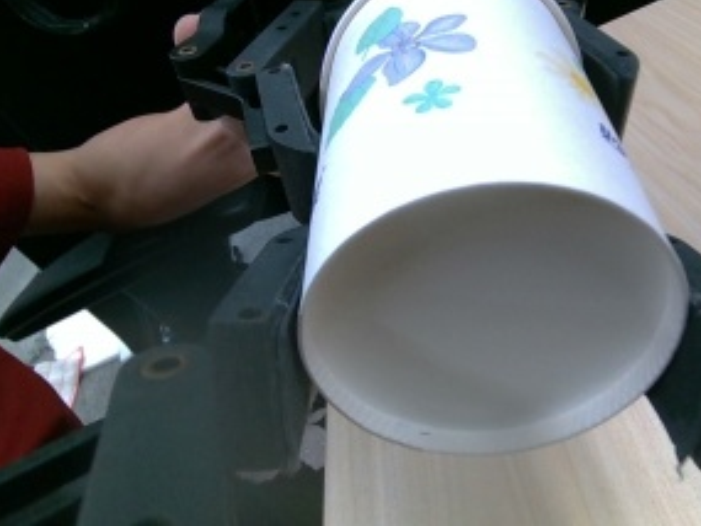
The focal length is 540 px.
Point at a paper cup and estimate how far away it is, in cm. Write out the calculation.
Position in the image: (493, 306)
Endpoints: (306, 284), (618, 139)
Size in the image = √((618 − 306)² + (284 − 139)²) = 344 px
Real size ≈ 4.8 cm
Depth = focal length × real size ÷ size in the image = 540 × 4.8 ÷ 344 = 7.5 cm
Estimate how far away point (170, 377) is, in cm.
6.6
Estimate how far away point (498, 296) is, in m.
0.07
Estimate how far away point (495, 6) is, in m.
0.10
